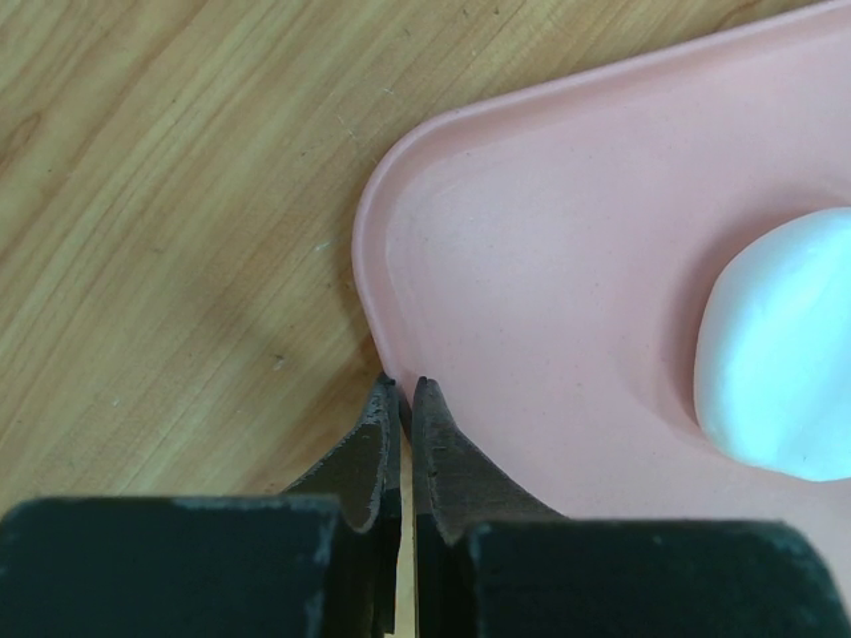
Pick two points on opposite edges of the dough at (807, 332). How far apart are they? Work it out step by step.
Physical size ~ 7.8 cm
Endpoints: (800, 216), (817, 482)
Size in pixels = sqrt((817 - 800)**2 + (482 - 216)**2) = 267 px
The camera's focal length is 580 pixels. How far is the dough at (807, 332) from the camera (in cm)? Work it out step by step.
Depth = focal length * physical size / size in pixels = 580 * 7.8 / 267 = 16.9 cm
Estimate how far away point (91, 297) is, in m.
0.14
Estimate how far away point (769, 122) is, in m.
0.16
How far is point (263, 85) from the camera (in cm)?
13.8
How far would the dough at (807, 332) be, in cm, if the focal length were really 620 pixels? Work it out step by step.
Depth = focal length * physical size / size in pixels = 620 * 7.8 / 267 = 18.1 cm
